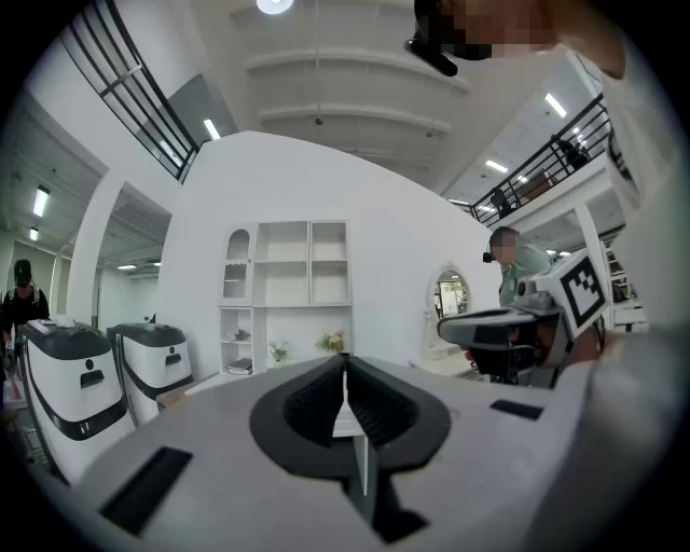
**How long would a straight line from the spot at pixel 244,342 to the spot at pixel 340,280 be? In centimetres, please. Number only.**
88.1

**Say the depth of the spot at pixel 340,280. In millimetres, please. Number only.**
1376

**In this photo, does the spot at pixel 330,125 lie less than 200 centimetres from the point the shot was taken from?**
no

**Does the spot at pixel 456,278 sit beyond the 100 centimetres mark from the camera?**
yes

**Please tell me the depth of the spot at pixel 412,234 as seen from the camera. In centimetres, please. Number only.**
152.3

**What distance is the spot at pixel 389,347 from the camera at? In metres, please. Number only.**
1.281

